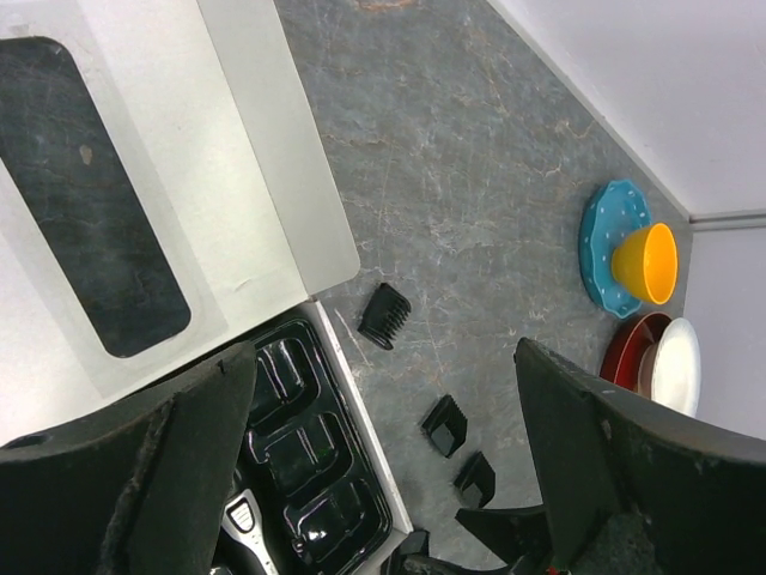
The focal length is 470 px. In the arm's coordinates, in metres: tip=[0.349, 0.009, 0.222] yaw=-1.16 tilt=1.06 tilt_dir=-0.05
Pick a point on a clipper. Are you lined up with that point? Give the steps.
Clipper: at (239, 521)
Going straight down, the gripper lands at: (221, 326)
Offset right in the picture ≈ 0.016 m
Offset up in the picture ≈ -0.121 m
Picture right, in the arm's axes = (cos(yaw), sin(yaw)) = (cos(-1.16), sin(-1.16)) = (0.399, -0.917)
Picture up, in the arm's axes = (-sin(yaw), cos(yaw)) = (0.917, 0.399)
Move = offset right × picture right + offset up × picture up = 0.016 × (0.399, -0.917) + (-0.121) × (0.917, 0.399) = (-0.105, -0.063) m
Goal = tip + move = (0.349, 0.009) + (-0.105, -0.063) = (0.244, -0.054) m
Length of the move = √((-0.105)² + (-0.063)²) = 0.122 m
Lined up (within 0.02 m)? 0.122 ≥ 0.02, so no
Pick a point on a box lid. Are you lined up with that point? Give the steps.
Box lid: at (180, 180)
Going straight down, the gripper lands at: (221, 326)
Offset right in the picture ≈ -0.025 m
Offset up in the picture ≈ 0.081 m
Picture right, in the arm's axes = (cos(yaw), sin(yaw)) = (cos(-1.16), sin(-1.16)) = (0.399, -0.917)
Picture up, in the arm's axes = (-sin(yaw), cos(yaw)) = (0.917, 0.399)
Move = offset right × picture right + offset up × picture up = -0.025 × (0.399, -0.917) + 0.081 × (0.917, 0.399) = (0.064, 0.055) m
Goal = tip + move = (0.349, 0.009) + (0.064, 0.055) = (0.413, 0.064) m
Length of the move = √(0.064² + 0.055²) = 0.084 m
Lined up (within 0.02 m)? 0.084 ≥ 0.02, so no
